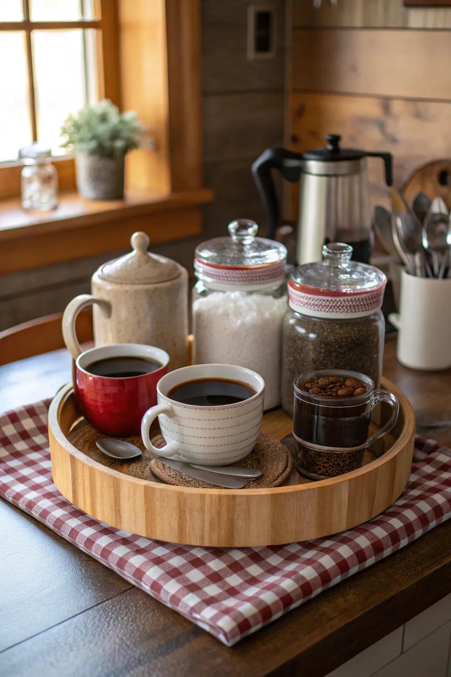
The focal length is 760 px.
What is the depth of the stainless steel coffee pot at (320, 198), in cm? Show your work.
Edge pixels: (253, 179), (393, 179)
Actual size across the line of sight ≈ 23.1 cm
Size in the image = 393 − 253 = 140 px
Distance from the camera = focal length × actual size / size in the image = 760 × 23.1 / 140 = 125.4 cm
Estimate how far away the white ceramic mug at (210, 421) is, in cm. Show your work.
Edge pixels: (142, 418), (262, 418)
Actual size across the line of sight ≈ 12.0 cm
Size in the image = 262 − 142 = 120 px
Distance from the camera = focal length × actual size / size in the image = 760 × 12.0 / 120 = 76.0 cm
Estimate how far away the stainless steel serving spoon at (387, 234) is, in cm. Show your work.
Edge pixels: (380, 205), (390, 256)
Actual size across the line of sight ≈ 9.3 cm
Size in the image = √((390 − 380)² + (256 − 205)²) = 52 px
Distance from the camera = focal length × actual size / size in the image = 760 × 9.3 / 52 = 135.9 cm
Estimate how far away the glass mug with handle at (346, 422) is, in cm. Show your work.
Edge pixels: (334, 370), (334, 477)
Actual size across the line of sight ≈ 11.0 cm
Size in the image = 477 − 370 = 107 px
Distance from the camera = focal length × actual size / size in the image = 760 × 11.0 / 107 = 78.1 cm
